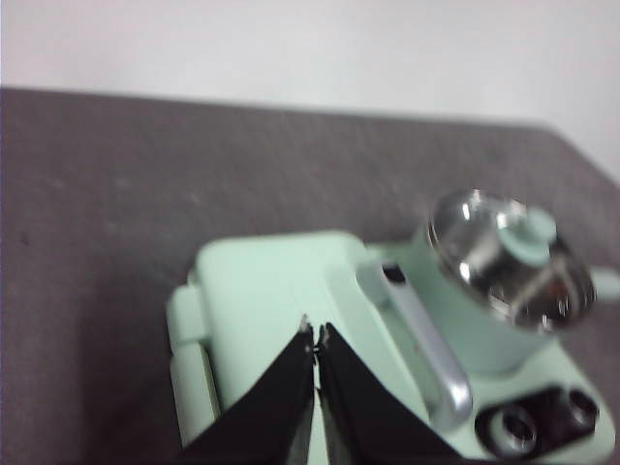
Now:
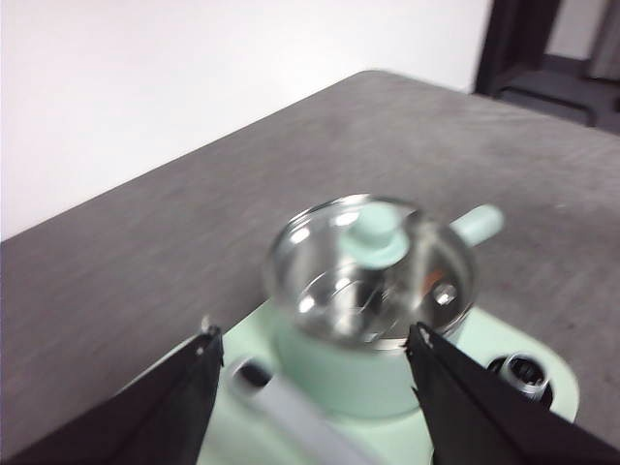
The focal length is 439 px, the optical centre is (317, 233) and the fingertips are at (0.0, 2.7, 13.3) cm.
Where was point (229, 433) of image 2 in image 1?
[353, 302]
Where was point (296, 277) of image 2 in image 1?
[447, 235]
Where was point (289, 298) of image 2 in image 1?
[440, 244]
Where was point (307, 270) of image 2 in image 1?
[458, 234]
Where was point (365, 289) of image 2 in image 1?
[494, 267]
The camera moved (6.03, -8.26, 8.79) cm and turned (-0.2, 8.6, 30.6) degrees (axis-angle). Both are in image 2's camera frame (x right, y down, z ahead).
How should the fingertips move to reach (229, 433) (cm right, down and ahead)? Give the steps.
Match in image 1: (353, 302)
Lens distortion: small
Without the rotation = (353, 302) rotated by (0.2, -8.6, -30.6) degrees = (320, 289)
Parallax in y = 289 - 433 = -144 px
Pixels from centre = 289 - 233 = 56 px
Depth = (focal length * move down - pixels from centre * move ahead) / parallax = (439 * (-8.26) - 56 * 8.79) / (-144) = (-3626.14 - 492.24) / (-144) = -4118.38 / (-144) = 28.6 cm
Right of the camera = (x - centre x) * depth / focal length = (229 - 317) * 28.6 / 439 = -5.7 cm
Down from the camera = (y - centre y) * depth / focal length = (433 - 233) * 28.6 / 439 = 13.0 cm
Offset = (right, down, depth) - fingertips = (-5.7, 13.0, 28.6) - (0.0, 2.7, 13.3) = (-5.7, 10.3, 15.3) cm
Between the fingers? no
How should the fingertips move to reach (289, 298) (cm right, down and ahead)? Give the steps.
Match in image 1: (440, 244)
Lens distortion: small
Without the rotation = (440, 244) rotated by (0.2, -8.6, -30.6) degrees = (363, 197)
Parallax in y = 197 - 298 = -101 px
Pixels from centre = 197 - 233 = -36 px
Depth = (focal length * move down - pixels from centre * move ahead) / parallax = (439 * (-8.26) - (-36) * 8.79) / (-101) = (-3626.14 - (-316.44)) / (-101) = -3309.7 / (-101) = 32.8 cm
Right of the camera = (x - centre x) * depth / focal length = (289 - 317) * 32.8 / 439 = -2.1 cm
Down from the camera = (y - centre y) * depth / focal length = (298 - 233) * 32.8 / 439 = 4.9 cm
Offset = (right, down, depth) - fingertips = (-2.1, 4.9, 32.8) - (0.0, 2.7, 13.3) = (-2.1, 2.2, 19.5) cm
Between the fingers? no
